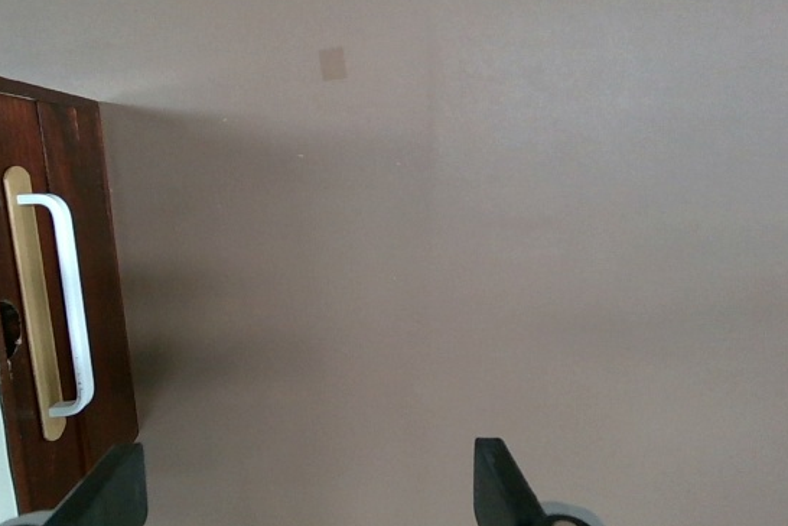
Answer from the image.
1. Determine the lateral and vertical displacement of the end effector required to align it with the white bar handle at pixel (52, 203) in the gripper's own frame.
left: 20.0 centimetres and up: 4.1 centimetres
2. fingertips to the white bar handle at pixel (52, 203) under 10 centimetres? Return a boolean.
false
